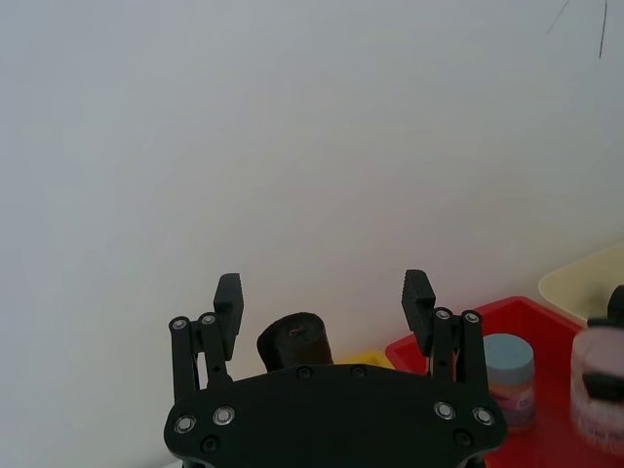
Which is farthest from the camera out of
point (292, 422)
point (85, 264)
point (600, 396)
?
point (85, 264)

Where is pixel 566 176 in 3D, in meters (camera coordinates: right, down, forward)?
(0.319, -0.073, 0.474)

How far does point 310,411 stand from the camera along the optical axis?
4.09 inches

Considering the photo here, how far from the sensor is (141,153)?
1.083 ft

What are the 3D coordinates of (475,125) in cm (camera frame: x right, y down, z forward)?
(17.7, -11.9, 41.2)

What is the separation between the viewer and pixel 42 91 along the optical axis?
11.71 inches

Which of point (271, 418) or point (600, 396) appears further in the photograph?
point (600, 396)

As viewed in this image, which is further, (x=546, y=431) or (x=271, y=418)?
(x=546, y=431)

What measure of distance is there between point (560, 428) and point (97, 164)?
18.89 inches

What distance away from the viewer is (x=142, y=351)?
14.81 inches

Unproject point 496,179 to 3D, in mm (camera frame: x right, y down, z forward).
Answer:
(216, -65, 445)

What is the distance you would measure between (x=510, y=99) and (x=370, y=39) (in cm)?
17.6

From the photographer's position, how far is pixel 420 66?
1.225ft

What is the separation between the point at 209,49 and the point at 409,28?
18.7 centimetres

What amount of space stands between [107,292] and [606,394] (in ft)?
1.279

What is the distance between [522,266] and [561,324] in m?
0.128

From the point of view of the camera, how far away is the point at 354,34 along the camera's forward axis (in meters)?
0.347

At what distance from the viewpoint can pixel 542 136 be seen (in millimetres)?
440

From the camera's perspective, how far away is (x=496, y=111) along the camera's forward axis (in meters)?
0.413

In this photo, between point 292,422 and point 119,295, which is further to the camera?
point 119,295

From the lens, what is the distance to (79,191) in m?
0.325

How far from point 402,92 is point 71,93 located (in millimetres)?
292

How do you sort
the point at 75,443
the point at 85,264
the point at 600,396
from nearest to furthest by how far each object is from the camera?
the point at 600,396 < the point at 85,264 < the point at 75,443
